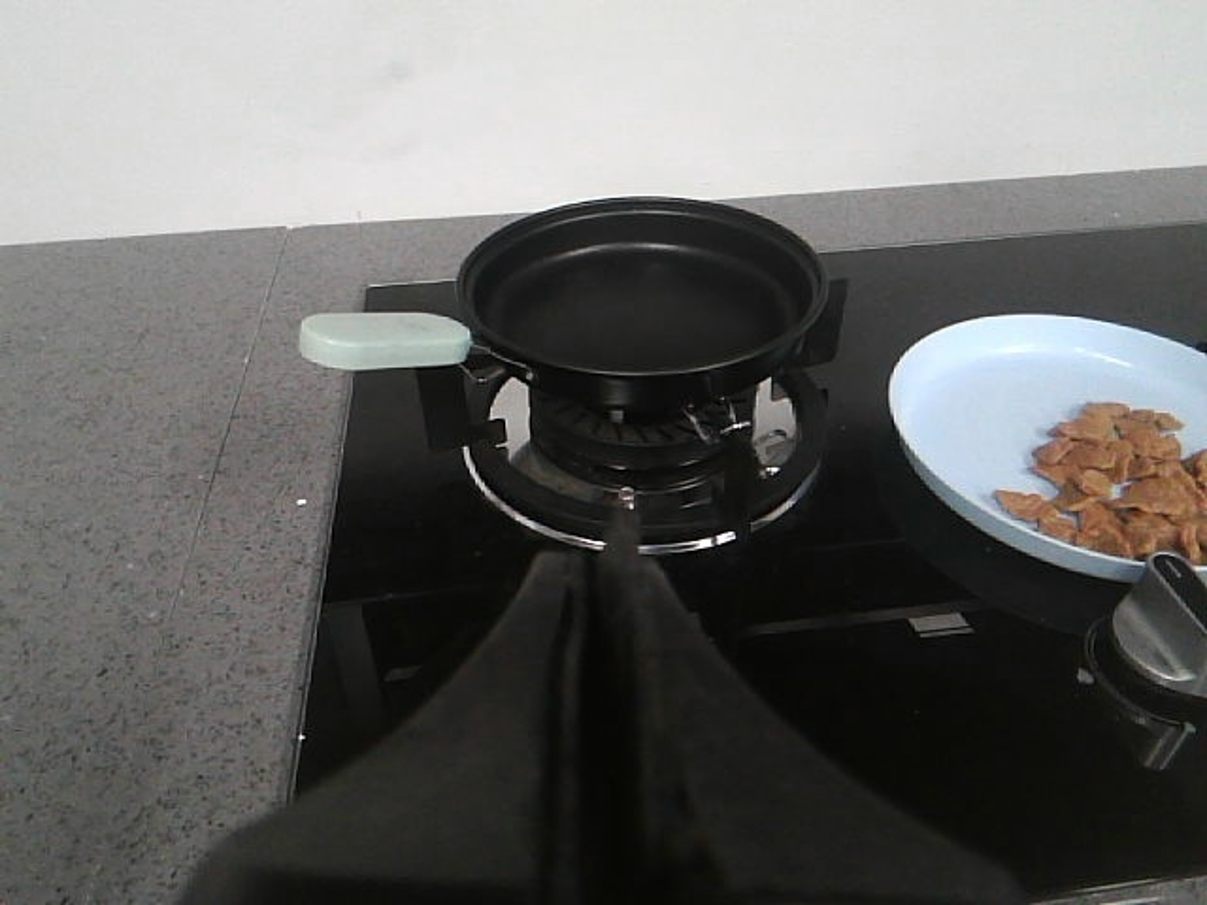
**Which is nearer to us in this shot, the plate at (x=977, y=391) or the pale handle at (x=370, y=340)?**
The pale handle

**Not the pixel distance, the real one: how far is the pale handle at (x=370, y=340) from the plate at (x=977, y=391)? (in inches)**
Roughly 12 inches

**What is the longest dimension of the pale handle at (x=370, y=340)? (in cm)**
Roughly 6 centimetres

